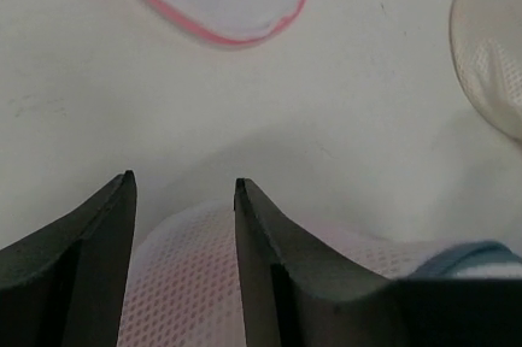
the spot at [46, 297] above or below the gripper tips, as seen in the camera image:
Below.
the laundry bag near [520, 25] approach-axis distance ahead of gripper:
24.0 centimetres.
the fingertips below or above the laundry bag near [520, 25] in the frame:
Below.
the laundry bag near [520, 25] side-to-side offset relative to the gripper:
26.9 centimetres right.
